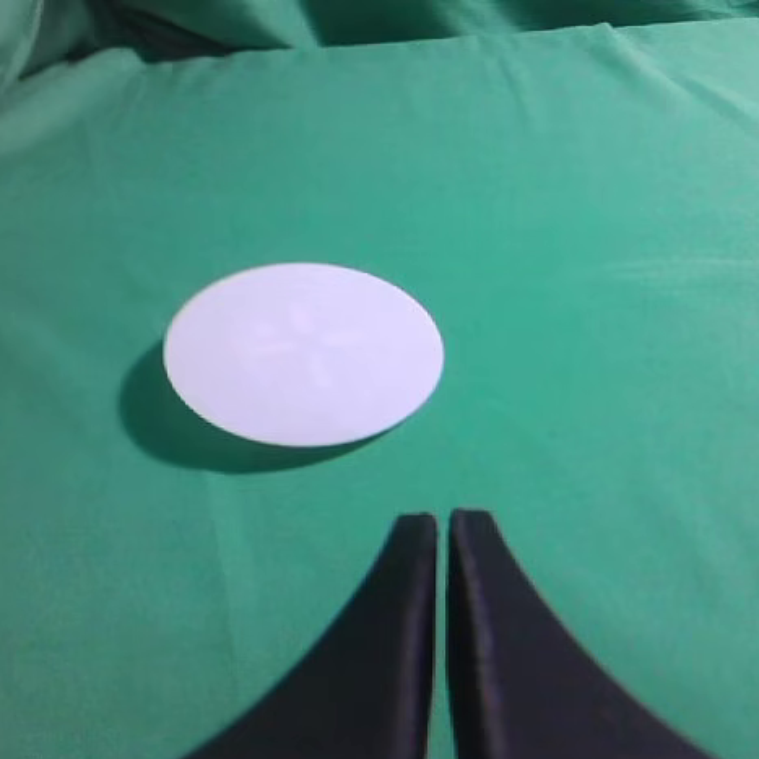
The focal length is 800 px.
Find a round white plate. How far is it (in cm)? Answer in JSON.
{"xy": [293, 353], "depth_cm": 34.0}
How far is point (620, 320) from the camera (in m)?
0.36
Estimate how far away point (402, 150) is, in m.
0.51
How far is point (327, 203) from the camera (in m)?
0.46
